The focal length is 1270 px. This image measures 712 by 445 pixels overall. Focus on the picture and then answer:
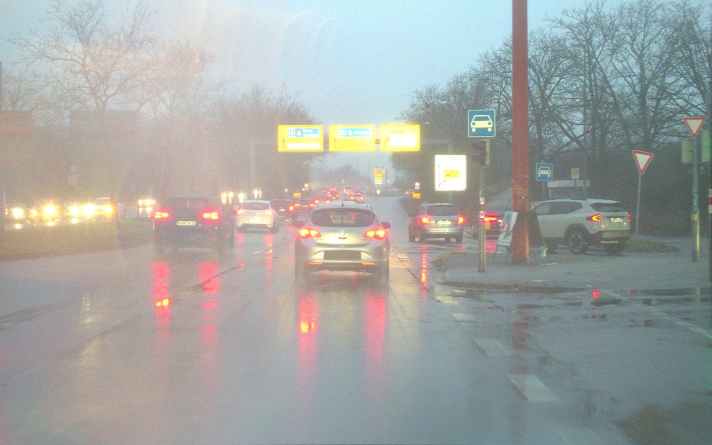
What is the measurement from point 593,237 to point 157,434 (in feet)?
96.3

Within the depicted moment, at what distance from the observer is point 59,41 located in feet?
193

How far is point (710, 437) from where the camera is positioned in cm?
798

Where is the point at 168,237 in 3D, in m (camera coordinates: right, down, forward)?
(-4.75, 0.49, 32.66)

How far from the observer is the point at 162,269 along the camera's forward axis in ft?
105

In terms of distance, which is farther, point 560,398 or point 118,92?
point 118,92

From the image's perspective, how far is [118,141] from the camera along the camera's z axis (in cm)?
5986

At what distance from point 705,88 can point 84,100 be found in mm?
39519

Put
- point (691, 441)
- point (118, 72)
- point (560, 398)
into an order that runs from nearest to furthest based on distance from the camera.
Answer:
1. point (691, 441)
2. point (560, 398)
3. point (118, 72)

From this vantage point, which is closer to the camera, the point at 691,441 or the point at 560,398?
the point at 691,441

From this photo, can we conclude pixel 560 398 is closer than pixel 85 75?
Yes

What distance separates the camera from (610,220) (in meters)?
36.0

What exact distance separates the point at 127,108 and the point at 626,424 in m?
54.1

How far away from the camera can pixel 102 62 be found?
55272mm

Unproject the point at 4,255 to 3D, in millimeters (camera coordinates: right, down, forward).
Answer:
(-7927, 838, 28865)

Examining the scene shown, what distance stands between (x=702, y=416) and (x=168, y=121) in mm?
62828

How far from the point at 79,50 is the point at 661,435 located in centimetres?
5397

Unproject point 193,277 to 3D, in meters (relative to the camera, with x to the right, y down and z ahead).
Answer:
(-4.10, 1.53, 32.46)

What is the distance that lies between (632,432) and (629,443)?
253mm

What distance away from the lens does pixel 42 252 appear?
101ft

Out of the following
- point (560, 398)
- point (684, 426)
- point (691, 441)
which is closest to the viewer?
point (691, 441)

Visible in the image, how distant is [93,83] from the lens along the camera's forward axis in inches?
2328

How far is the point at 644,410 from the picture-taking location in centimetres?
883
